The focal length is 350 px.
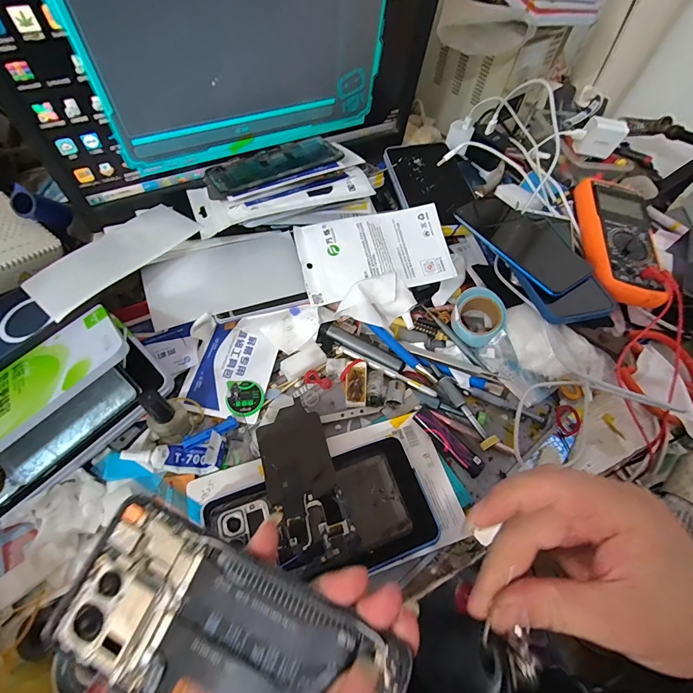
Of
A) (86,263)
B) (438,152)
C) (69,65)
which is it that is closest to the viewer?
(69,65)

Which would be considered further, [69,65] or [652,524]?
[69,65]

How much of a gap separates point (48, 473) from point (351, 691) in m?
0.299

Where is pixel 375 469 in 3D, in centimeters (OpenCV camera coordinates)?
(2.7, 11.4, 32.6)

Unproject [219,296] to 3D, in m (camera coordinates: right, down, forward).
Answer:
(-0.138, -0.055, 0.381)

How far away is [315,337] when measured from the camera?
40.5cm

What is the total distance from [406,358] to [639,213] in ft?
1.234

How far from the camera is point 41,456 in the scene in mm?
292

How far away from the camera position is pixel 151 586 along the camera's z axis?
170mm

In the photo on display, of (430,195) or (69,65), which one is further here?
(430,195)

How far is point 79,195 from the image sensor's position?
37.4 cm

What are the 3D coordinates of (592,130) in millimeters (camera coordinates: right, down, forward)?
(381, -334, 542)

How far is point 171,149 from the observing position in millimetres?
388

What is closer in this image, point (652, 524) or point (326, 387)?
point (652, 524)

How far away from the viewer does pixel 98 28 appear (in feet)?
0.940

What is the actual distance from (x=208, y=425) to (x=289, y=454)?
9.7 centimetres

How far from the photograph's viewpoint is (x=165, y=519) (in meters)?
0.187

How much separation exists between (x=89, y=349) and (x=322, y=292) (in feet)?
0.740

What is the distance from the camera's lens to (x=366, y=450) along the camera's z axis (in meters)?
0.332

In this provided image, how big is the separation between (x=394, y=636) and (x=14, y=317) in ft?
1.391

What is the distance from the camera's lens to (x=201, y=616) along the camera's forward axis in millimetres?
168

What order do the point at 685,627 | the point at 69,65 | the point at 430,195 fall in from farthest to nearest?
the point at 430,195 > the point at 69,65 > the point at 685,627

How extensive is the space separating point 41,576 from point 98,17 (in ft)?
1.466
